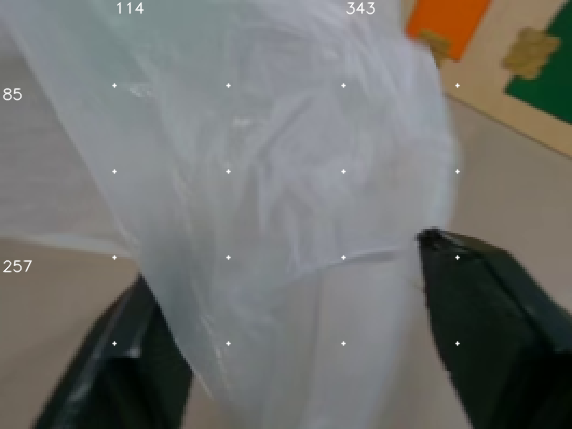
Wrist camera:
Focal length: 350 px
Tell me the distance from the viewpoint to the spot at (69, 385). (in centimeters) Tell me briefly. 6.1 cm.
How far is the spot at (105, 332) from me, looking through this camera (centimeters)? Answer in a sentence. It's roughly 6.5 cm from the lens.
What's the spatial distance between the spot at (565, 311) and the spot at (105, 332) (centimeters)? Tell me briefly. Best guess: 8.4 cm.
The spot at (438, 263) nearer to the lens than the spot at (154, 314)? nope
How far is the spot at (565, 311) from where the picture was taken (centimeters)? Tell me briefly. Estimated at 6.3 cm.
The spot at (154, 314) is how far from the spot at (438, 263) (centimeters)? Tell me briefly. Around 7.0 cm, point to point.
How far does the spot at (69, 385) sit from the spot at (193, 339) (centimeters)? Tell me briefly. Just about 2.4 cm.
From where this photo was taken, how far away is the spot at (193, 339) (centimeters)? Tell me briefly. Around 7.7 cm.
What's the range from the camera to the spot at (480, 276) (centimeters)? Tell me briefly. Close to 7.2 cm.
